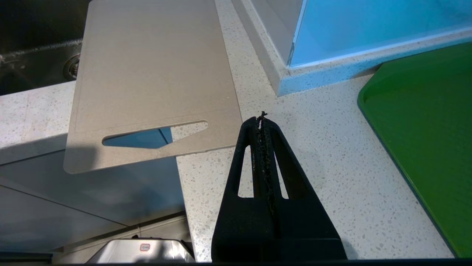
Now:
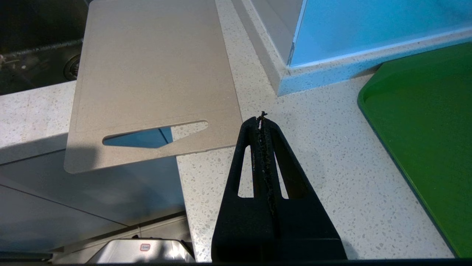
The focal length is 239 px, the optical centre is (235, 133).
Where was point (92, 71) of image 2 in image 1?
[92, 72]
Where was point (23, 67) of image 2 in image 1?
[23, 67]
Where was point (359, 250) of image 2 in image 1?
[359, 250]
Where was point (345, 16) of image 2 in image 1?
[345, 16]
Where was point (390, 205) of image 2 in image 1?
[390, 205]
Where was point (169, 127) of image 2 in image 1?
[168, 127]
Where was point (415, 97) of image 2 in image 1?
[415, 97]
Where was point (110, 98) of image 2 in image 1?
[110, 99]
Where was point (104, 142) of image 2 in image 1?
[103, 143]
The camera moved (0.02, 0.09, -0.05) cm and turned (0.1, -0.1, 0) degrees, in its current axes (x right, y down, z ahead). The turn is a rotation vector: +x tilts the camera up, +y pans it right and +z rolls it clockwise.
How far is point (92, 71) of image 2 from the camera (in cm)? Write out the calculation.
Match in image 1: (92, 72)
Lens distortion: small
With the camera's turn undone = (92, 72) rotated by (-0.1, 0.1, 0) degrees = (93, 73)
Disparity in y = 73 − 71 = 2 px, too small to triangulate
Depth by eye ≈ 41.0 cm
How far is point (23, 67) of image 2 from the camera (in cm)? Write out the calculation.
Match in image 1: (23, 67)
Lens distortion: small
With the camera's turn undone = (23, 67) rotated by (-0.1, 0.1, 0) degrees = (24, 68)
Disparity in x = 24 − 23 = 1 px, too small to triangulate
Depth by eye ≈ 71.1 cm
